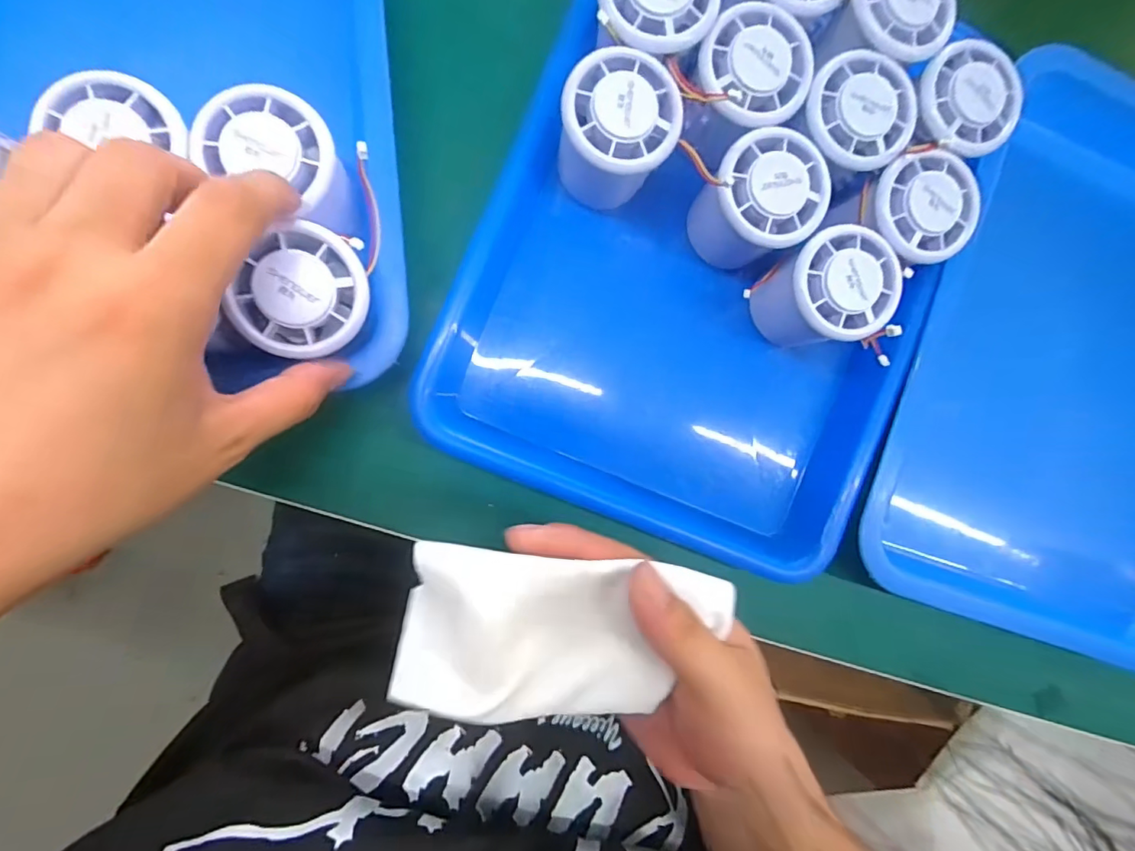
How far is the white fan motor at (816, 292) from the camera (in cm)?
27.3
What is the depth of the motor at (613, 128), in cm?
25.7
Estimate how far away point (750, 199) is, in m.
0.243
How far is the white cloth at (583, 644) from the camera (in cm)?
21.0
